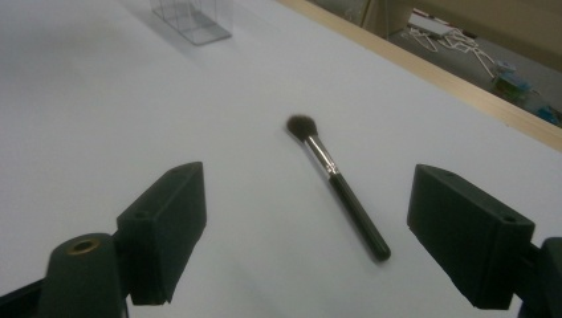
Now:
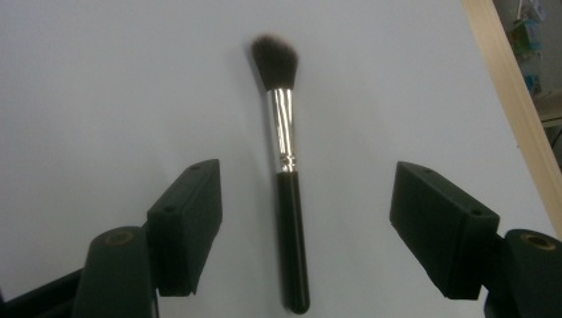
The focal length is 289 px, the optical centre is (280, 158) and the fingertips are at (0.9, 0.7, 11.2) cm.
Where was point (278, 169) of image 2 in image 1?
[328, 176]
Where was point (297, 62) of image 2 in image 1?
[314, 122]
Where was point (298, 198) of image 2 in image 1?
[349, 188]
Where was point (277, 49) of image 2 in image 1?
[299, 118]
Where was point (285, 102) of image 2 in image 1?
[316, 142]
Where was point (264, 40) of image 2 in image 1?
[291, 117]
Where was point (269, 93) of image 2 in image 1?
[305, 143]
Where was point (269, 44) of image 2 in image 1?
[294, 118]
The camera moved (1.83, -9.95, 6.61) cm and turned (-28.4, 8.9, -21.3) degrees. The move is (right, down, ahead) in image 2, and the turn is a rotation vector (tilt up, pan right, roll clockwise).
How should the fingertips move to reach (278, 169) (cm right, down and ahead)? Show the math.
Same point in image 1: (328, 176)
Lens distortion: small
Corrected for the turn = (328, 176) rotated by (28.4, -8.9, 21.3) degrees = (303, 38)
Parallax in y = 38 − 169 = -131 px
Pixels from centre = 38 − 158 = -120 px
Depth = (focal length × move down − pixels from centre × move ahead) / parallax = (289 × (-9.95) − (-120) × 6.61) / (-131) = (-2875.55 − (-793.2)) / (-131) = -2082.35 / (-131) = 15.9 cm
Right of the camera = (x − centre x) × depth / focal length = (278 − 280) × 15.9 / 289 = -0.1 cm
Down from the camera = (y − centre y) × depth / focal length = (169 − 158) × 15.9 / 289 = 0.6 cm
Offset = (right, down, depth) − fingertips = (-0.1, 0.6, 15.9) − (0.9, 0.7, 11.2) = (-1.0, -0.1, 4.7) cm
Would the fingertips close on that exact spot? no
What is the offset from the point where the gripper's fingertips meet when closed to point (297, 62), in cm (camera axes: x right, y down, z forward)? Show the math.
Same point in image 1: (314, 122)
Lens distortion: small
Corrected for the turn = (314, 122) rotated by (28.4, -8.9, 21.3) degrees = (314, -32)
Parallax in y = -32 − 62 = -94 px
Pixels from centre = -32 − 158 = -190 px
Depth = (focal length × move down − pixels from centre × move ahead) / parallax = (289 × (-9.95) − (-190) × 6.61) / (-94) = (-2875.55 − (-1255.9)) / (-94) = -1619.65 / (-94) = 17.2 cm
Right of the camera = (x − centre x) × depth / focal length = (297 − 280) × 17.2 / 289 = 1.0 cm
Down from the camera = (y − centre y) × depth / focal length = (62 − 158) × 17.2 / 289 = -5.7 cm
Offset = (right, down, depth) − fingertips = (1.0, -5.7, 17.2) − (0.9, 0.7, 11.2) = (0.1, -6.4, 6.0) cm
Would the fingertips close on that exact spot? no
